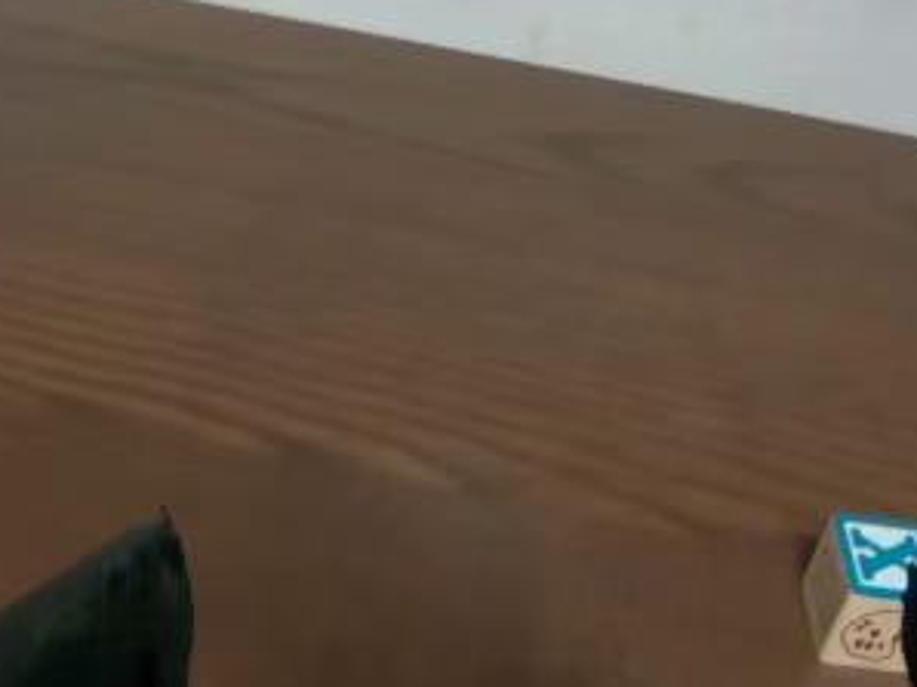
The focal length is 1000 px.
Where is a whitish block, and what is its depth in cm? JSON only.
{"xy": [869, 556], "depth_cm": 28.1}
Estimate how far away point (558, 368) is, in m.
0.379
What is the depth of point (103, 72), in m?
0.527
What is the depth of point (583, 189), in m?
0.495
